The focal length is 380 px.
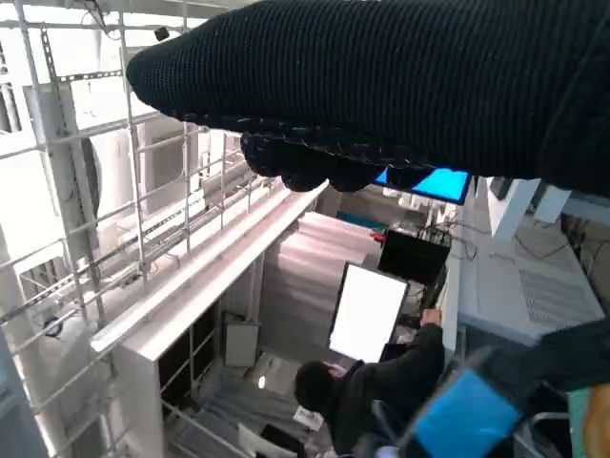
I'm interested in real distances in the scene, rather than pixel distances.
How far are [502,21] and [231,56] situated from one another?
4.6 cm

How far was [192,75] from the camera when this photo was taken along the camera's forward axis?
0.247 feet

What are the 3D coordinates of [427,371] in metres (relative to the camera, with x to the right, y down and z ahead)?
(0.393, 0.459, 1.218)

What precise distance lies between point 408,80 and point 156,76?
0.05m

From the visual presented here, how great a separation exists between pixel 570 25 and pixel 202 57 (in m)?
0.06

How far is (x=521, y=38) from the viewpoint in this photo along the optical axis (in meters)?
0.06

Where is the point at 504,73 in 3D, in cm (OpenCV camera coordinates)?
(3.0, -2.3, 5.6)

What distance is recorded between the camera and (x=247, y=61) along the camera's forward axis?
0.07 metres

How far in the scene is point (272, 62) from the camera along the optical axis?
0.226 feet

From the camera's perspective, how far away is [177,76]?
2.99 inches

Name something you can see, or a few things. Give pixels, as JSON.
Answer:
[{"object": "seated person", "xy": [381, 391]}]

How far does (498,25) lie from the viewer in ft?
0.18

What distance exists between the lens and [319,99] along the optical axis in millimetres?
68

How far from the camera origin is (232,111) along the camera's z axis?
0.08 metres

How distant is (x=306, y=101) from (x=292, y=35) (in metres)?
0.01
